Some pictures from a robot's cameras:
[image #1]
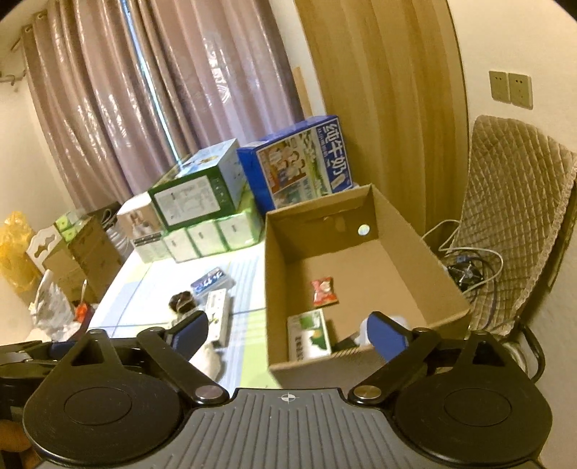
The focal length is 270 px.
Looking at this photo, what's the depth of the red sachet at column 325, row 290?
47.4 centimetres

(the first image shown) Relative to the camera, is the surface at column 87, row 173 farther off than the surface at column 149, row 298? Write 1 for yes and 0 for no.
1

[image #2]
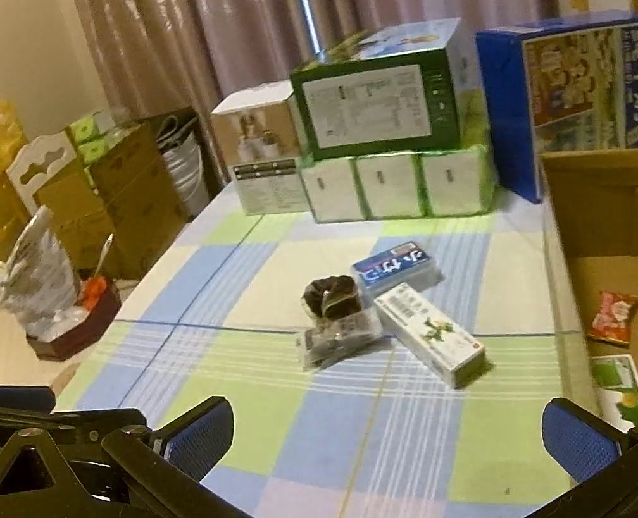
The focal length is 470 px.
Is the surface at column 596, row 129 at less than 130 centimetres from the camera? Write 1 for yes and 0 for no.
1

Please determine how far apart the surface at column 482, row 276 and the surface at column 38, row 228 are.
118.3 centimetres

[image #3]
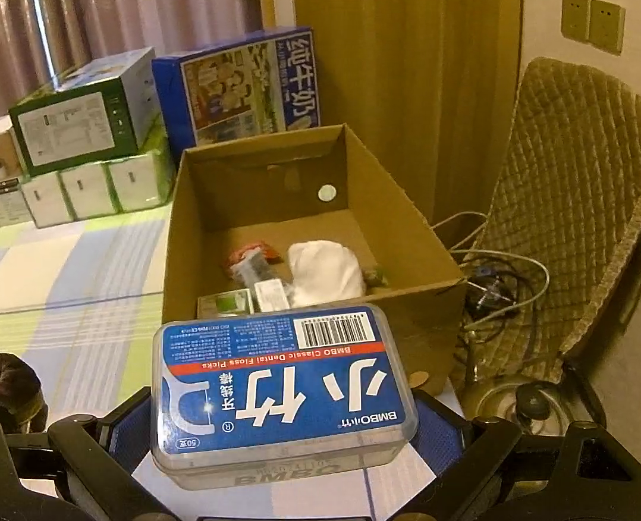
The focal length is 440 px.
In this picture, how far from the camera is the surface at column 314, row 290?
46.2 centimetres

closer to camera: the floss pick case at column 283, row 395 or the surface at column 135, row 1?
the floss pick case at column 283, row 395

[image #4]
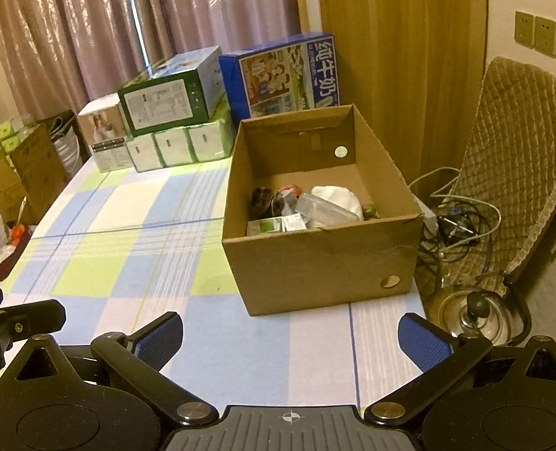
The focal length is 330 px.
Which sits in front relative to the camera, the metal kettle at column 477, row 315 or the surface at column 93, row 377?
the surface at column 93, row 377

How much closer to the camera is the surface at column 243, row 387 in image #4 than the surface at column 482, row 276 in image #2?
15.7 centimetres

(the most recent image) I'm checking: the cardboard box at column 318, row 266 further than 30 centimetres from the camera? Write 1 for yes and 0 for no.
1

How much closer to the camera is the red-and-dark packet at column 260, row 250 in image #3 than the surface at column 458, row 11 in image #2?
82.4 centimetres

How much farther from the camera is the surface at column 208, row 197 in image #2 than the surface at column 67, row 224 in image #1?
67.7 centimetres

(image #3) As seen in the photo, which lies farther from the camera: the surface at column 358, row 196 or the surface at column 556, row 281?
the surface at column 556, row 281

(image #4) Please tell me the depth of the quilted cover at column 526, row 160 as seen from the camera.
61.6 centimetres

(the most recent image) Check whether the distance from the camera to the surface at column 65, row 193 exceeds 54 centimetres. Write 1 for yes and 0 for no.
1

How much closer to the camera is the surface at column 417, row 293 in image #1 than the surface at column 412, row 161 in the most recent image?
64.4 centimetres

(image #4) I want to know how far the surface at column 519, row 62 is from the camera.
59.0 centimetres

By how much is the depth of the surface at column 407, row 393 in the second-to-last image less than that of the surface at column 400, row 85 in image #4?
74.0 centimetres

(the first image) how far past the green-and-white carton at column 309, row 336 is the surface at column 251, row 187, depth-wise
30.8 centimetres

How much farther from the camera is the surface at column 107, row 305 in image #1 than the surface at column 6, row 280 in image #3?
8.4 centimetres

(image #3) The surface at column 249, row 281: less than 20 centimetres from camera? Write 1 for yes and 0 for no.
0

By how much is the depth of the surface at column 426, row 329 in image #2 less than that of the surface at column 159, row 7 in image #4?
91.3 centimetres

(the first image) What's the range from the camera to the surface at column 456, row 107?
68.9 centimetres

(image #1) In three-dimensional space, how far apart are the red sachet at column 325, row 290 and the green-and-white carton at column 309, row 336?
11.9 centimetres

